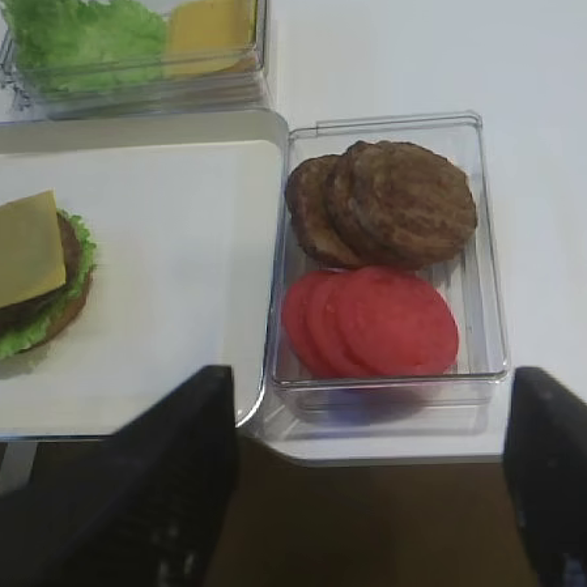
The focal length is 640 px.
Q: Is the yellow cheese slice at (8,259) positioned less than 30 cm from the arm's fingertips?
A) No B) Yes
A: A
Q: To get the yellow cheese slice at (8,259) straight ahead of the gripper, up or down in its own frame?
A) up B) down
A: B
